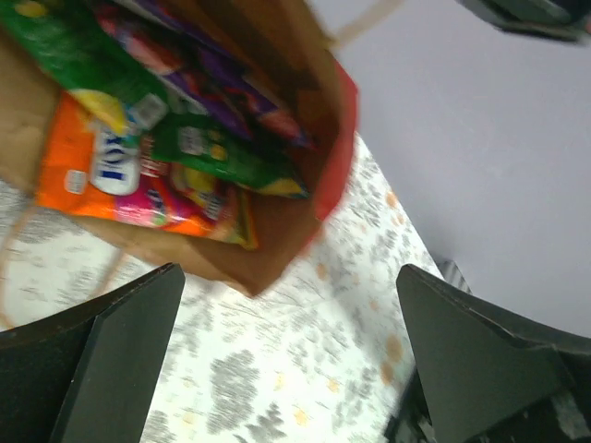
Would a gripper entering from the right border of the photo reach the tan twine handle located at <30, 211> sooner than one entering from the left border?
no
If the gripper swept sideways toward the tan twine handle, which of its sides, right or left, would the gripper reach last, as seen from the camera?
left
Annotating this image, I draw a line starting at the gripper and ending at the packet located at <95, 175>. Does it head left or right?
left
